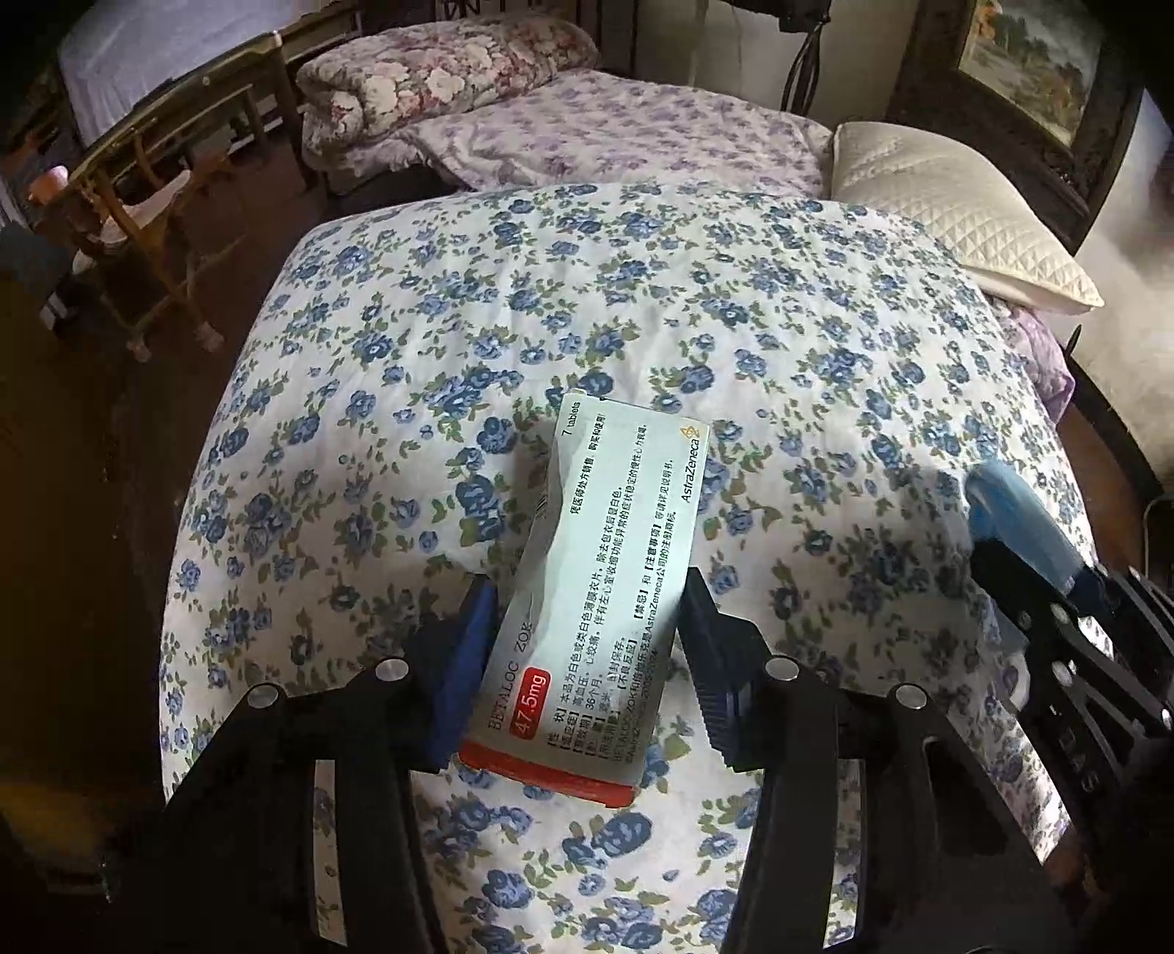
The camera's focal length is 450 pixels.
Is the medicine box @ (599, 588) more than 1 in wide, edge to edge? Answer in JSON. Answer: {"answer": true}
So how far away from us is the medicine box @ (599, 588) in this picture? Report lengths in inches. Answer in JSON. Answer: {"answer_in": 4.1}
